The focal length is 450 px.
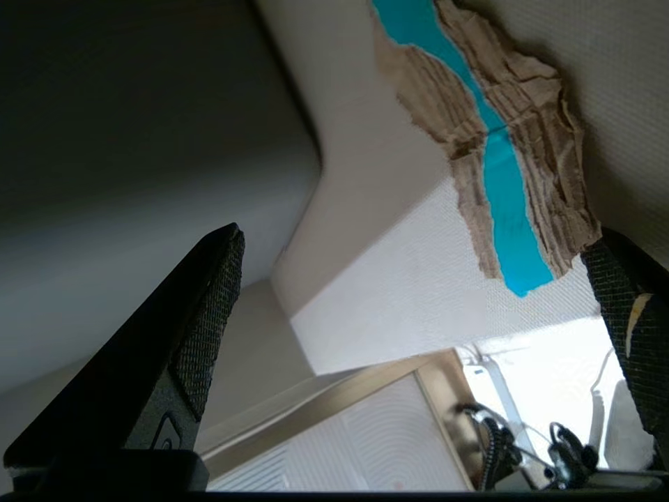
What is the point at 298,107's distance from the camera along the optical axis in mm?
294

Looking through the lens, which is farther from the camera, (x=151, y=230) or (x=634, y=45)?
(x=151, y=230)

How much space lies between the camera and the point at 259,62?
272mm

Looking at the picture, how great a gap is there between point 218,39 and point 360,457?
2.951ft

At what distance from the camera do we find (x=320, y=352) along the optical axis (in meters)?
0.44

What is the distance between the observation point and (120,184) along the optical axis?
0.23 m

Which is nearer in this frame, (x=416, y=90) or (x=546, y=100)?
(x=546, y=100)

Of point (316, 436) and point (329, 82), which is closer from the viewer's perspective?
point (329, 82)

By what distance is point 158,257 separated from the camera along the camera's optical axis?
0.27 meters

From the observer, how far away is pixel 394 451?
985mm

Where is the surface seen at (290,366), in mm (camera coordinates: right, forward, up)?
(-44, 477, -120)

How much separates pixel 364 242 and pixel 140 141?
134 millimetres

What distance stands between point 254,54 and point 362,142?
90 millimetres

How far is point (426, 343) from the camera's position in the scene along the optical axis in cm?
25.5

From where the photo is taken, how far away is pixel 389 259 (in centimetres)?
26.0

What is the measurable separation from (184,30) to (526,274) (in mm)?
231

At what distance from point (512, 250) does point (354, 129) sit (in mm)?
130

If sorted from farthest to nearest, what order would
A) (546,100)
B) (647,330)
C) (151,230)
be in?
1. (151,230)
2. (546,100)
3. (647,330)

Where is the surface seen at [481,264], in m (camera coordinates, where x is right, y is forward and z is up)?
(0.061, 0.182, -0.006)

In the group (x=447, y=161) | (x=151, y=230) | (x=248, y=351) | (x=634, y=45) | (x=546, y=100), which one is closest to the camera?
(x=634, y=45)

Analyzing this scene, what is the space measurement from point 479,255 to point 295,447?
0.86 m

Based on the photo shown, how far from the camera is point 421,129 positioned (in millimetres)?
193

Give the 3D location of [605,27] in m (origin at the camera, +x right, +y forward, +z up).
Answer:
(0.069, 0.109, 0.057)
